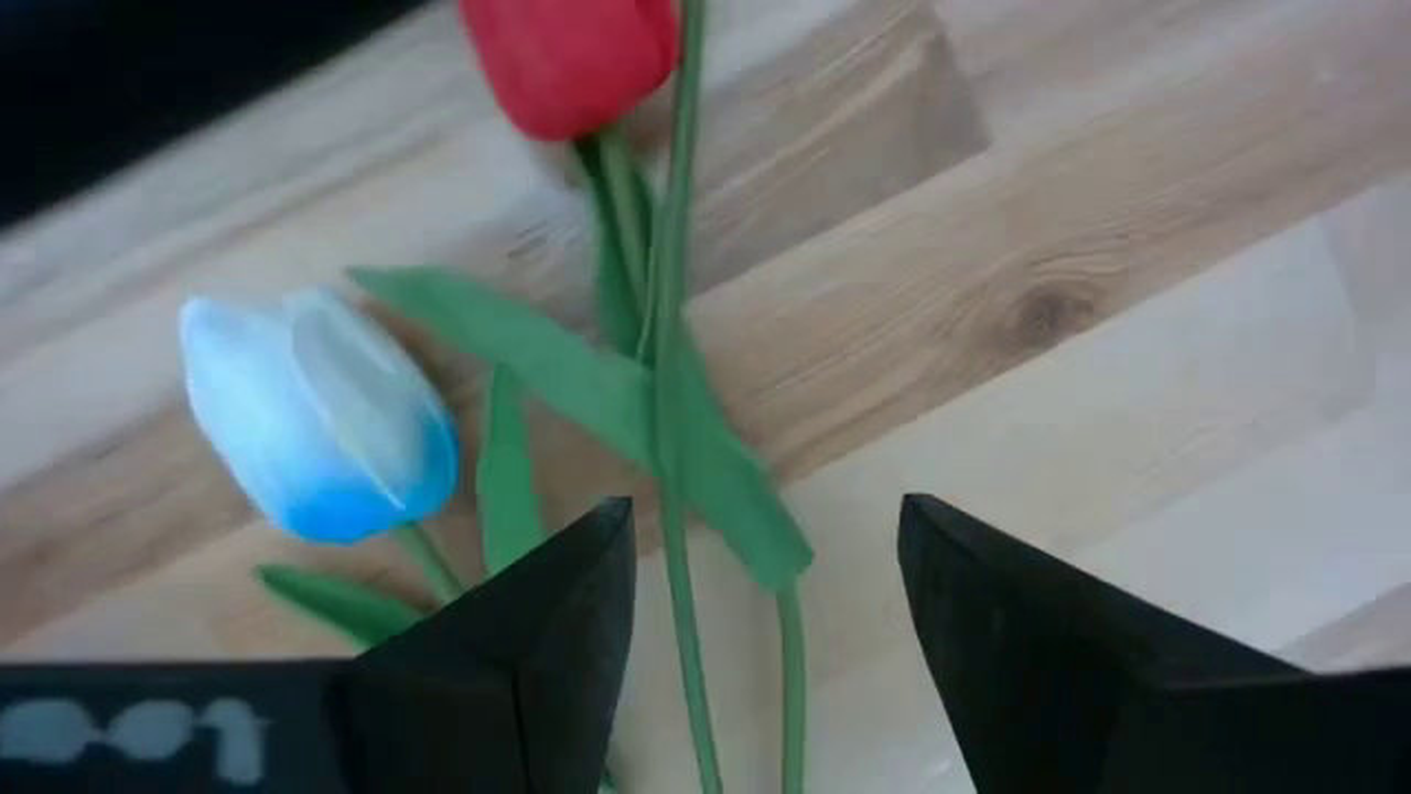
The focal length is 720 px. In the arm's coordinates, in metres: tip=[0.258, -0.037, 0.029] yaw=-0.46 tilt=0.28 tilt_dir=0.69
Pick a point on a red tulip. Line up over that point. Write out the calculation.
Red tulip: at (569, 54)
Going straight down, the gripper lands at: (738, 478)
Gap right in the picture ≈ -0.031 m
Gap up in the picture ≈ 0.075 m
Picture right, in the arm's axes = (cos(yaw), sin(yaw)) = (cos(-0.46), sin(-0.46)) = (0.896, -0.444)
Picture up, in the arm's axes = (-sin(yaw), cos(yaw)) = (0.444, 0.896)
Move = gap right × picture right + gap up × picture up = -0.031 × (0.896, -0.444) + 0.075 × (0.444, 0.896) = (0.006, 0.081) m
Target = tip + move = (0.258, -0.037) + (0.006, 0.081) = (0.264, 0.044) m
Distance to move = √(0.006² + 0.081²) = 0.081 m
Lined up already (within 0.02 m)? 0.081 ≥ 0.02, so no
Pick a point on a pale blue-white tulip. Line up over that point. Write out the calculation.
Pale blue-white tulip: at (320, 420)
Going straight down, the gripper lands at: (738, 478)
Gap right in the picture ≈ -0.072 m
Gap up in the picture ≈ 0.017 m
Picture right, in the arm's axes = (cos(yaw), sin(yaw)) = (cos(-0.46), sin(-0.46)) = (0.896, -0.444)
Picture up, in the arm's axes = (-sin(yaw), cos(yaw)) = (0.444, 0.896)
Move = gap right × picture right + gap up × picture up = -0.072 × (0.896, -0.444) + 0.017 × (0.444, 0.896) = (-0.057, 0.047) m
Target = tip + move = (0.258, -0.037) + (-0.057, 0.047) = (0.201, 0.010) m
Distance to move = √((-0.057)² + 0.047²) = 0.074 m
Lined up already (within 0.02 m)? 0.074 ≥ 0.02, so no
